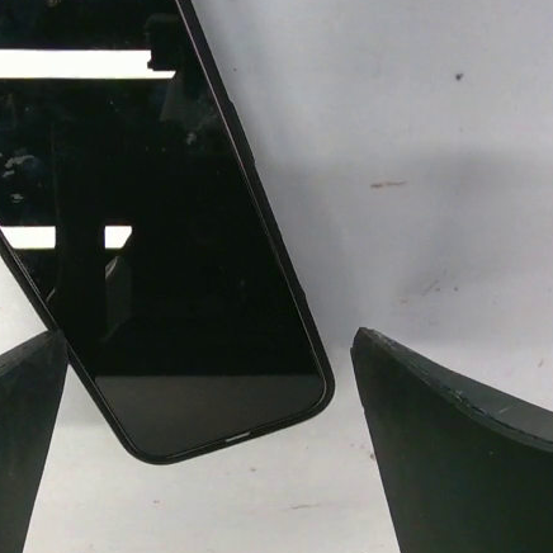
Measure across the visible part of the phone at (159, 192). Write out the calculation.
True size: about 7.7 cm
Endpoints: (2, 256), (251, 156)
Apparent size = sqrt((251 - 2)^2 + (256 - 156)^2) = 268 px
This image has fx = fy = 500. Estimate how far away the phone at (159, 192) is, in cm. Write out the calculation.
Distance from the camera = focal length * true size / apparent size = 500 * 7.7 / 268 = 14.4 cm
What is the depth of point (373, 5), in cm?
12.9
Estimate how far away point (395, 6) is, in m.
0.129
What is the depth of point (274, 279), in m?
0.151
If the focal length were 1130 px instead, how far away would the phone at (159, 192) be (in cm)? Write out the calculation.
Distance from the camera = focal length * true size / apparent size = 1130 * 7.7 / 268 = 32.5 cm
